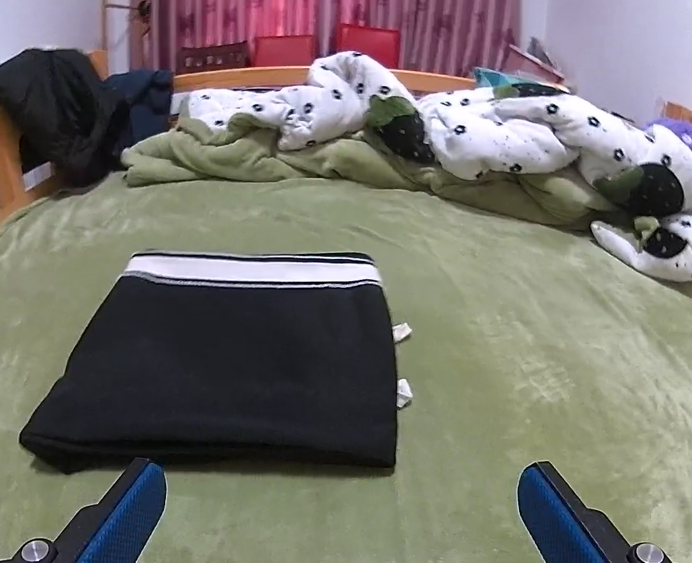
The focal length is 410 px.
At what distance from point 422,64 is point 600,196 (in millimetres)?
1920

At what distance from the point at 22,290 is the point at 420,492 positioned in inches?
25.78

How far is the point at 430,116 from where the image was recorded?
87.6 centimetres

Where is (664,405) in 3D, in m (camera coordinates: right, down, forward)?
(0.377, 0.127, 0.367)

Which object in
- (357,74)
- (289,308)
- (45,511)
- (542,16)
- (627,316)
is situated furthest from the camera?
(542,16)

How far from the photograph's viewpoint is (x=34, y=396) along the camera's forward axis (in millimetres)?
341

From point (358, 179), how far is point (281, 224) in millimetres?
277

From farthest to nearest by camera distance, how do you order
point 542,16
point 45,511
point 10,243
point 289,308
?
point 542,16
point 10,243
point 289,308
point 45,511

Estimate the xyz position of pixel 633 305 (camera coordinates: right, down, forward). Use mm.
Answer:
(467, 20, 561)

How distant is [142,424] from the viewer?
28.0 cm

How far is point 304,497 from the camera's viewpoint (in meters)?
0.281

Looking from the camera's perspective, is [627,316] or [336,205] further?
[336,205]

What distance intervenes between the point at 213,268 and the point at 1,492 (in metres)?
0.334

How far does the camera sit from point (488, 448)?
1.071ft

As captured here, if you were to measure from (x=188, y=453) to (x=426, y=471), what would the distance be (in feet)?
0.628

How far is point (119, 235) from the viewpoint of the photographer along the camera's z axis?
69.2 centimetres

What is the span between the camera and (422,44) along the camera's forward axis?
2.217 metres

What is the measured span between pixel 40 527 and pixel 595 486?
1.557 ft

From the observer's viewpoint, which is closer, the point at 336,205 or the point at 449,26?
the point at 336,205

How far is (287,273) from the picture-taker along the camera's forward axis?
1.488 feet

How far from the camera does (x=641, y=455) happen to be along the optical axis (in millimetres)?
308

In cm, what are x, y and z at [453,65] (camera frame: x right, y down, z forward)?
(65.4, -136.5, 229.2)

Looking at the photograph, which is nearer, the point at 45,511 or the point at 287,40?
the point at 45,511
